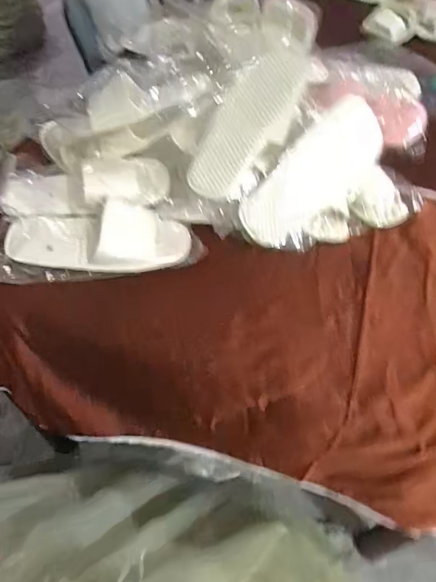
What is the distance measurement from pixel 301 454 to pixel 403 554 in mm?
817

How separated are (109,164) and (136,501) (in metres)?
0.523

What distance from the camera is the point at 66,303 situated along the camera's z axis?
61.5 centimetres

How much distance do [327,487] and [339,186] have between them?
0.482m

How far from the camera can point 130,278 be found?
639mm

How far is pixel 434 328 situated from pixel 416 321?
0.083 feet

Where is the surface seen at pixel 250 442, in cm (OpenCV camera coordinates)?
(5.1, 24.4, 68.9)

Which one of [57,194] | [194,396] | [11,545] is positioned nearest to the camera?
[11,545]

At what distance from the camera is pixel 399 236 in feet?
2.351

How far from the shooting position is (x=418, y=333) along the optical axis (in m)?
0.612

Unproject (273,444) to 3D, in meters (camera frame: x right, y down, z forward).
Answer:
(0.086, 0.235, 0.660)

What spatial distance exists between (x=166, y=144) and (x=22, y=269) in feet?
0.963

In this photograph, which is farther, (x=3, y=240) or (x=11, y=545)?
(x=3, y=240)

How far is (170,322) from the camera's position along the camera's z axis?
61.3 cm

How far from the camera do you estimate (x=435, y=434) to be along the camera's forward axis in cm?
50.6

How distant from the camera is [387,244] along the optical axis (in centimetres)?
70.5

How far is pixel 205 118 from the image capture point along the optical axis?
680 millimetres

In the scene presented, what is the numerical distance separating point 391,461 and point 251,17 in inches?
30.34

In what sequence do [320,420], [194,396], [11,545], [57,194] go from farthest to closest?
[57,194]
[194,396]
[320,420]
[11,545]

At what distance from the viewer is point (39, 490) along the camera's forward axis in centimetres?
49.7

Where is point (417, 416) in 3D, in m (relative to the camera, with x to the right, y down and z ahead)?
(0.241, 0.152, 0.517)

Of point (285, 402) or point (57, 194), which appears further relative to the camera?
point (57, 194)

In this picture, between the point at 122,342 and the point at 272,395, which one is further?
the point at 122,342
